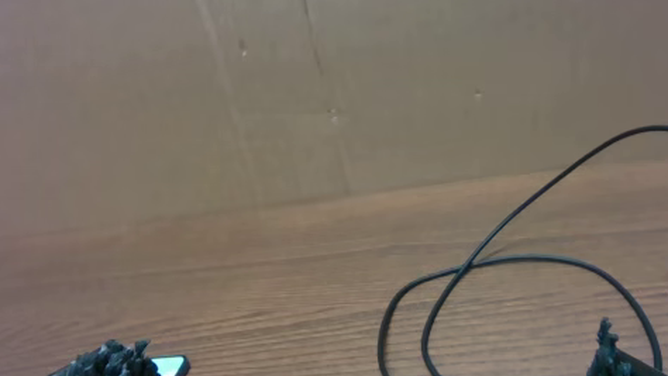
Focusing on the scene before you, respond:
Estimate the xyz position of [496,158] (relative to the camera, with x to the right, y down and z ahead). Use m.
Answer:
(0.217, -0.039, 0.596)

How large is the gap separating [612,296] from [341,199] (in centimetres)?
38.2

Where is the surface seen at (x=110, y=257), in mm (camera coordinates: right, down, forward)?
(-319, 100, 675)

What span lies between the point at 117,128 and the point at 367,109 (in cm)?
38.7

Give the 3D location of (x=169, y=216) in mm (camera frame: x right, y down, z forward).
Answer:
(-265, 46, 764)

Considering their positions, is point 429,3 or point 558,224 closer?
point 558,224

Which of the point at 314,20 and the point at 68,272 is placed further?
the point at 68,272

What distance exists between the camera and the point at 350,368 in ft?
1.159

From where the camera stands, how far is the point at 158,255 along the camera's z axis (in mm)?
639

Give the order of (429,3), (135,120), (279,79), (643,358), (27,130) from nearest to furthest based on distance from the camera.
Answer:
(643,358) → (429,3) → (279,79) → (135,120) → (27,130)

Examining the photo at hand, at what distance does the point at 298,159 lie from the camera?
0.667 meters

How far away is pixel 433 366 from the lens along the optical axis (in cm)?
32.9

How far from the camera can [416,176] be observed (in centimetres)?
63.4

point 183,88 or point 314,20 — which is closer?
point 314,20

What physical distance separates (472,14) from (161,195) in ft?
1.754

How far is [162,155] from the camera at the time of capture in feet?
2.362

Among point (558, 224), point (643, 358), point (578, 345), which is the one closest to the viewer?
point (643, 358)

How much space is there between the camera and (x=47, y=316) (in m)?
0.556

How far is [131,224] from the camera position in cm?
77.8

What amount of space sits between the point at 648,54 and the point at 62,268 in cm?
82.0

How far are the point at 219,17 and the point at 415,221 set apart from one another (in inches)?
14.44

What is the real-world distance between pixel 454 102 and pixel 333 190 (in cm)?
21.4

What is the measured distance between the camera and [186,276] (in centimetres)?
56.2
